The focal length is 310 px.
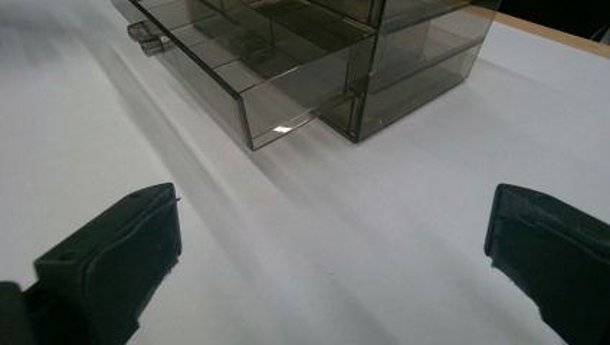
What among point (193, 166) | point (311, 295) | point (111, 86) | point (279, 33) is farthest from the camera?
point (111, 86)

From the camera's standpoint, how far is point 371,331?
121 millimetres

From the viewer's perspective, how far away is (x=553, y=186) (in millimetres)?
178

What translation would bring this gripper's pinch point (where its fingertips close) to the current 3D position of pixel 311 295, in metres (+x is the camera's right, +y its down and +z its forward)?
(-0.006, 0.045, 0.018)

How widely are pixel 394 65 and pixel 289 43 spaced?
0.072 metres

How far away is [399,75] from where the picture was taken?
182 millimetres

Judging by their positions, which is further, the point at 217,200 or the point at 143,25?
the point at 143,25

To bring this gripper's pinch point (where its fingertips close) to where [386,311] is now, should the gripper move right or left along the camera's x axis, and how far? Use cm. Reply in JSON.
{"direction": "right", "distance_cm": 2.4}

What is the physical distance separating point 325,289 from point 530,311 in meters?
0.084

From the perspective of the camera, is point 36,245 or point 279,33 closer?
point 36,245

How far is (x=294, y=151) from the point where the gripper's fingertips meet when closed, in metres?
0.083

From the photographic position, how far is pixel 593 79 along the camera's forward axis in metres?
0.266

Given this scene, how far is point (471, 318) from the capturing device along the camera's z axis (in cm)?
12.5

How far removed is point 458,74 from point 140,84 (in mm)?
247

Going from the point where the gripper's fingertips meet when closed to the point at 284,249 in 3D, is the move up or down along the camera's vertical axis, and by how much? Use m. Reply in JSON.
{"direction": "down", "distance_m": 0.029}

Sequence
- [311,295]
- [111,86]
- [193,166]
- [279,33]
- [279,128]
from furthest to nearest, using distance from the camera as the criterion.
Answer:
[111,86]
[279,33]
[193,166]
[279,128]
[311,295]

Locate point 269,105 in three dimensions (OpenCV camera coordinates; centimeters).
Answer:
(-1.5, -3.0, 14.0)

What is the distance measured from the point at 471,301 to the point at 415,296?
23 mm

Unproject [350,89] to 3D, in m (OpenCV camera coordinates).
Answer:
(0.025, -0.046, 0.173)

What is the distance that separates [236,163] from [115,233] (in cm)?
12.4

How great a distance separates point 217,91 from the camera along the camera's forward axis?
0.466ft

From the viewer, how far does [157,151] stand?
19.0cm

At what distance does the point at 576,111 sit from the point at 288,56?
217 millimetres

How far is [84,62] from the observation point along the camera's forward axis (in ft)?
0.873

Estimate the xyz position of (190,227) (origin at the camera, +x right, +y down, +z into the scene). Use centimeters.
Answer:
(-5.6, 2.7, 15.2)

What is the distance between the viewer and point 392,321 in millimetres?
124

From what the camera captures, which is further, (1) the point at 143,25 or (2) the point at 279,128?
(1) the point at 143,25
